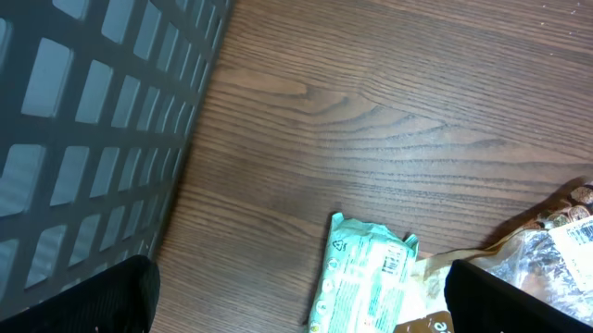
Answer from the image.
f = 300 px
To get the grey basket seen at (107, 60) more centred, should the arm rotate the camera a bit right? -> No.
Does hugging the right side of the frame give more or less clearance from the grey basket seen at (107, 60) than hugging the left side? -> More.
